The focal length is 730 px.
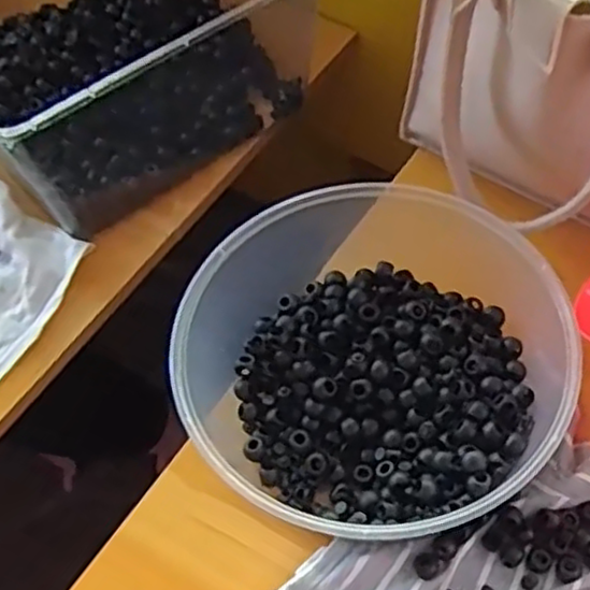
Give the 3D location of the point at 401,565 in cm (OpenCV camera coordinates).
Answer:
(6.5, 16.7, 42.7)

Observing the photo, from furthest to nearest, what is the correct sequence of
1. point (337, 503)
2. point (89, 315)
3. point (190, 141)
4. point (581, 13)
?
1. point (190, 141)
2. point (89, 315)
3. point (337, 503)
4. point (581, 13)

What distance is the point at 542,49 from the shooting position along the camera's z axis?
0.420 metres

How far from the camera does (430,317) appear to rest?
483 mm

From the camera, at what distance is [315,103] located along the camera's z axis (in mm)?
801

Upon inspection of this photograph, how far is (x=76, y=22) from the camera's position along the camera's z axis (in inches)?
30.16

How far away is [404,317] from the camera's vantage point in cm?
48.2

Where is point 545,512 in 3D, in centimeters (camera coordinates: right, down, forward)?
(15.4, 13.3, 42.0)

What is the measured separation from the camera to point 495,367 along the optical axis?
45.2 cm

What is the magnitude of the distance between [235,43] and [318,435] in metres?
0.440

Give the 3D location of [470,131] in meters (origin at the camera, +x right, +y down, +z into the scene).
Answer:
(0.124, -0.113, 0.519)

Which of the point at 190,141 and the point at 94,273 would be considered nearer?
the point at 94,273

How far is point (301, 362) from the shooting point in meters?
0.477

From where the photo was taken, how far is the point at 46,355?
59.4 cm

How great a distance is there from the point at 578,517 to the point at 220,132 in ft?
1.531

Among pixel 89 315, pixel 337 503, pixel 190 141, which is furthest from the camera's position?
pixel 190 141

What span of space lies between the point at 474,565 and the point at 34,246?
0.433m

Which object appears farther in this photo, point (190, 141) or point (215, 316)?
point (190, 141)

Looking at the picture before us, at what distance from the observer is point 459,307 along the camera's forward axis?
48.5cm

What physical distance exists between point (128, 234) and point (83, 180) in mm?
59

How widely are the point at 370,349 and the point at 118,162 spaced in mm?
300

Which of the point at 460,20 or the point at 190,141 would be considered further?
the point at 190,141

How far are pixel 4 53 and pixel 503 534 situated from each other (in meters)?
0.593
